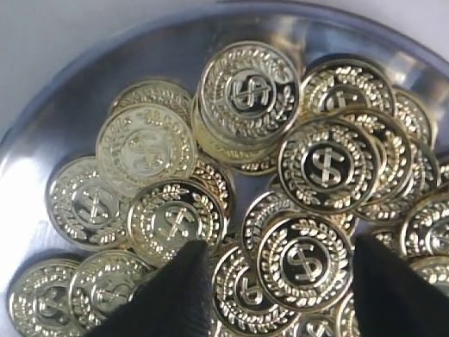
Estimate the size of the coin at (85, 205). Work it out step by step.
Real size ≈ 3.4 cm
Opposite edges: (58, 171), (117, 246)
Apparent size = √((117 − 58)² + (246 − 171)²) = 95 px
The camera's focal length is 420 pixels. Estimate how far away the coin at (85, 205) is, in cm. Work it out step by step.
Distance = focal length × real size ÷ apparent size = 420 × 3.4 ÷ 95 = 15.0 cm
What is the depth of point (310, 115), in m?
0.146
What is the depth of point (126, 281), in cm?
15.5
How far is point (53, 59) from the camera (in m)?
0.158
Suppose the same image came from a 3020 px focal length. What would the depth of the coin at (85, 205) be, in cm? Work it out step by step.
Distance = focal length × real size ÷ apparent size = 3020 × 3.4 ÷ 95 = 108.1 cm
